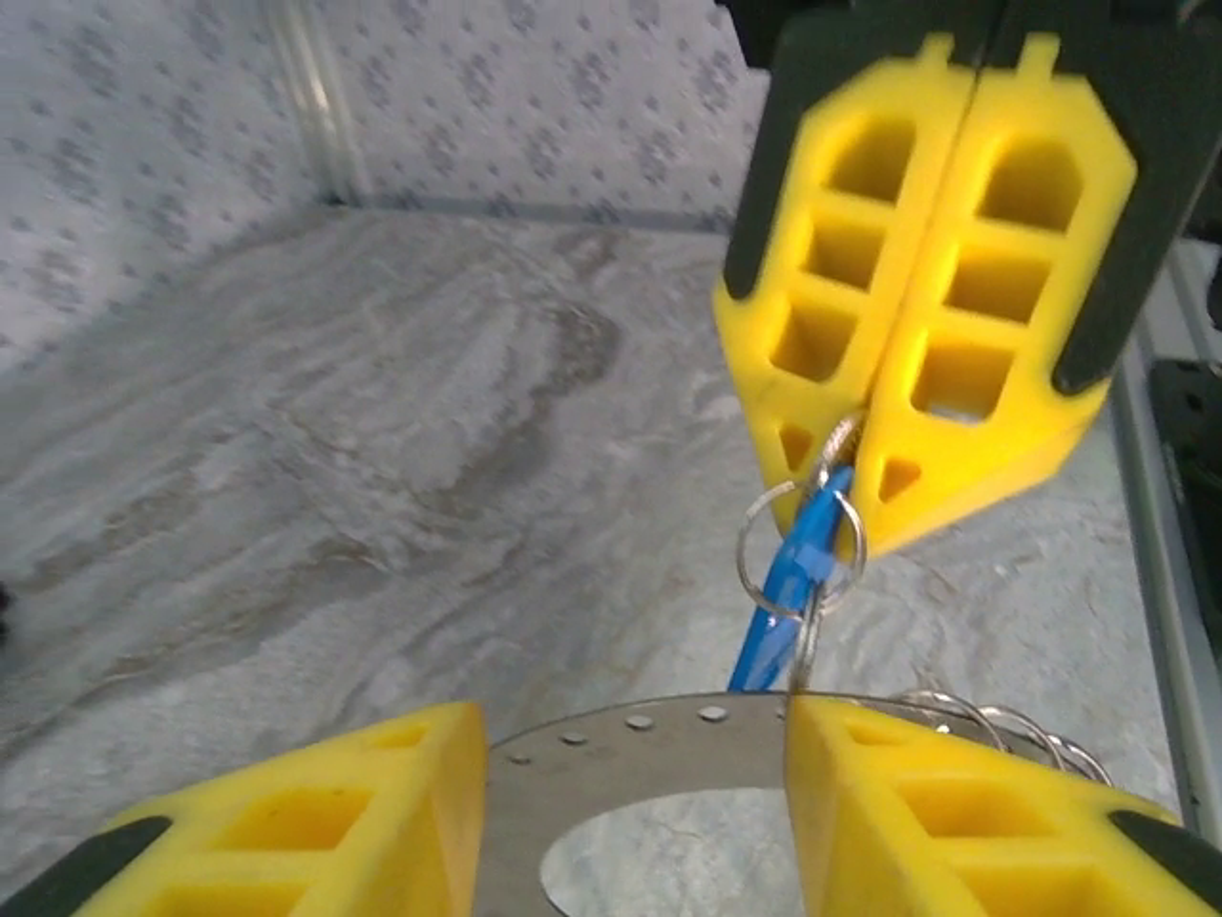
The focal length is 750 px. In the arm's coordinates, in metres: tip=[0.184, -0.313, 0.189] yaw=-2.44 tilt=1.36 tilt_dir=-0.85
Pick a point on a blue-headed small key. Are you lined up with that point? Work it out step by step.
Blue-headed small key: pixel (787, 581)
Where the gripper would land, going straight down: (633, 760)
Offset right in the picture: about 0.022 m
Offset up in the picture: about 0.015 m
Picture right, in the arm's axes = (cos(yaw), sin(yaw)) = (cos(-2.44), sin(-2.44)) = (-0.764, -0.645)
Picture up, in the arm's axes = (-sin(yaw), cos(yaw)) = (0.645, -0.764)
Move = offset right * picture right + offset up * picture up = 0.022 * (-0.764, -0.645) + 0.015 * (0.645, -0.764) = (-0.007, -0.026) m
Goal = tip + move = (0.184, -0.313) + (-0.007, -0.026) = (0.177, -0.339) m
Length of the move = sqrt((-0.007)^2 + (-0.026)^2) = 0.027 m
Lined up (within 0.02 m)? 0.027 >= 0.02, so no
